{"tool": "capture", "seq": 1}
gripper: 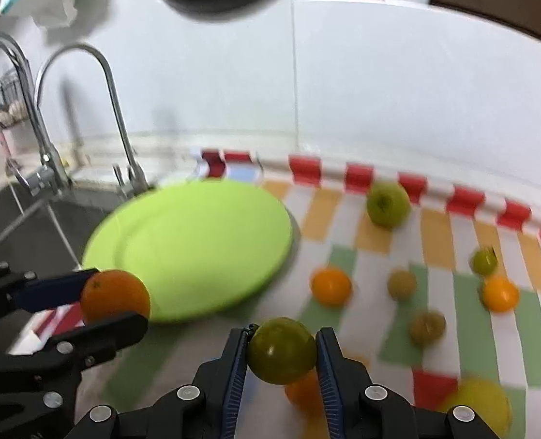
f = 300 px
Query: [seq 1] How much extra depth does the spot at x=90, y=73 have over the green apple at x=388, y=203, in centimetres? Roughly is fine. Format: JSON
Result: {"value_cm": 15}
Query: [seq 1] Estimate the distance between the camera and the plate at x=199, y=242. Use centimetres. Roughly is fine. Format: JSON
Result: {"value_cm": 30}
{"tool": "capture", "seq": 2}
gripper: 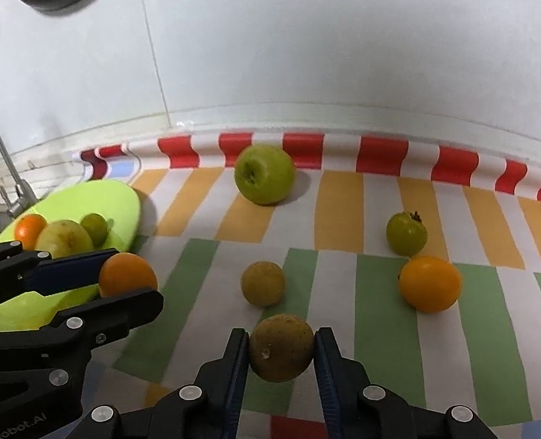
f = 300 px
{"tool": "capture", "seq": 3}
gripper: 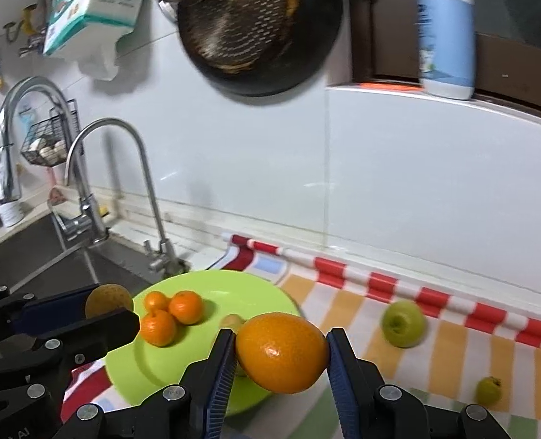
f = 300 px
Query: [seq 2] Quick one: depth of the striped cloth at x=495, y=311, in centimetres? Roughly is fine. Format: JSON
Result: {"value_cm": 14}
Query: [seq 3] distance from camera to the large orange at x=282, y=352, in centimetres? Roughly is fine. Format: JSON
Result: {"value_cm": 10}
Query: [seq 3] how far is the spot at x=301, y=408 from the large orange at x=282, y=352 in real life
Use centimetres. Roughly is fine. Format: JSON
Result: {"value_cm": 18}
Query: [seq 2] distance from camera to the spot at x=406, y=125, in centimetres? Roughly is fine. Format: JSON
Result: {"value_cm": 25}
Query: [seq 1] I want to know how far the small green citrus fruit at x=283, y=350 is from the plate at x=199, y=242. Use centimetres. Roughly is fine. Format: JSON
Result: {"value_cm": 22}
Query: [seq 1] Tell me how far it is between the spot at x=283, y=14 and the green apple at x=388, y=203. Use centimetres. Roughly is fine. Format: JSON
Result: {"value_cm": 25}
